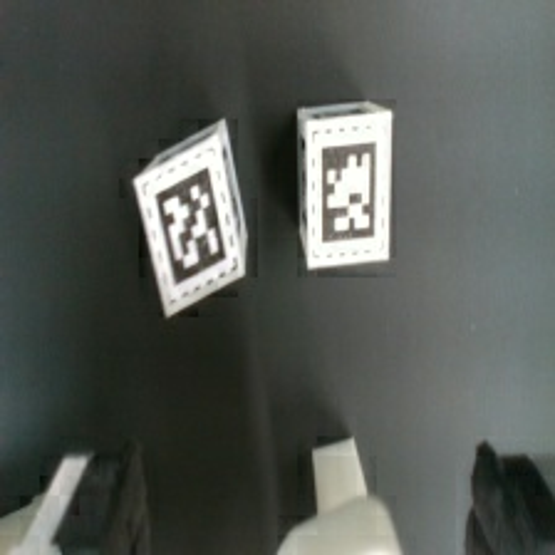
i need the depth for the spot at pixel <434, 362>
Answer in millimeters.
approximately 190 mm
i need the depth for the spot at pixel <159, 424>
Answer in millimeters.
approximately 187 mm
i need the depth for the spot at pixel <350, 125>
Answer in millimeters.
approximately 140 mm
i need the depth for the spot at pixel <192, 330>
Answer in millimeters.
approximately 180 mm
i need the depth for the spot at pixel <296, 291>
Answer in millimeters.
approximately 180 mm
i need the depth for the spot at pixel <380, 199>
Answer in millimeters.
approximately 145 mm
